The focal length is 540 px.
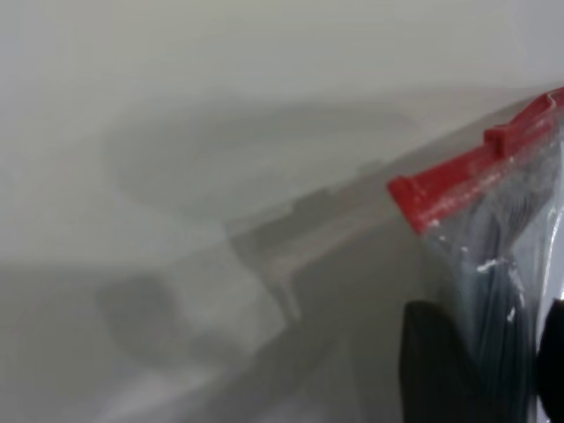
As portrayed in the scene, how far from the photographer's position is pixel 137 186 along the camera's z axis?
0.126 meters

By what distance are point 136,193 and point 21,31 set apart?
42 mm

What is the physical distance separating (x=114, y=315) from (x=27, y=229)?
0.025 meters

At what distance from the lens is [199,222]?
133mm

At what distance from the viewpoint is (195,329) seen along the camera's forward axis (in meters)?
0.127

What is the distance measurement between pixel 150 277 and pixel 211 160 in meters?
0.034

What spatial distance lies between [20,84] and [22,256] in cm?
3.7

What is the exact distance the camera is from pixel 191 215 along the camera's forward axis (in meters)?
0.133

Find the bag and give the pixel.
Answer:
(423, 198)

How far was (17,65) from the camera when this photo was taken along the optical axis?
11.7 cm

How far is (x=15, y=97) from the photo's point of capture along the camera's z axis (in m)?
0.116

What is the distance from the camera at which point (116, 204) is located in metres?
0.122

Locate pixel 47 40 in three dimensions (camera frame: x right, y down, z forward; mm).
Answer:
(-54, -40, 121)

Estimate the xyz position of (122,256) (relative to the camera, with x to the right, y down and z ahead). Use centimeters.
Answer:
(-3.8, 0.9, 12.3)

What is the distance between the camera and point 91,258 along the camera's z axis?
119 millimetres
